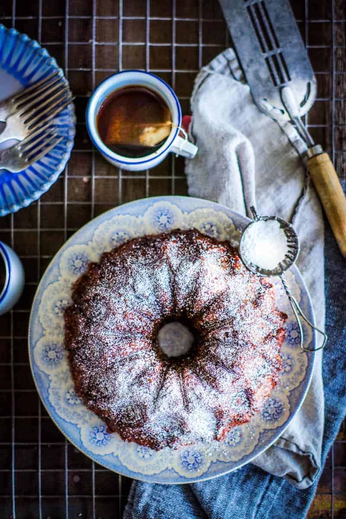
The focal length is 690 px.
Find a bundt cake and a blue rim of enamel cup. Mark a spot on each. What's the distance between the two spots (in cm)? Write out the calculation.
Bundt cake: pixel (139, 357), depth ≈ 66.5 cm
Blue rim of enamel cup: pixel (91, 131), depth ≈ 67.2 cm
Gap in the image plane ≈ 22.5 cm
Depth gap = 67.2 - 66.5 = 0.7 cm
Distance = √(gap in the image plane² + depth gap²) = √(22.5² + 0.7²) = 22.5 cm
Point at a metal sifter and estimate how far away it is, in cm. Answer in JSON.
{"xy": [274, 257], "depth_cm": 67.6}
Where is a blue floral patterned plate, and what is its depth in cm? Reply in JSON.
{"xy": [62, 379], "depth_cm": 68.8}
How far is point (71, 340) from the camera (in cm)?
67.3
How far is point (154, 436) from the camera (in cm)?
66.2
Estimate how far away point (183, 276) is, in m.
0.658
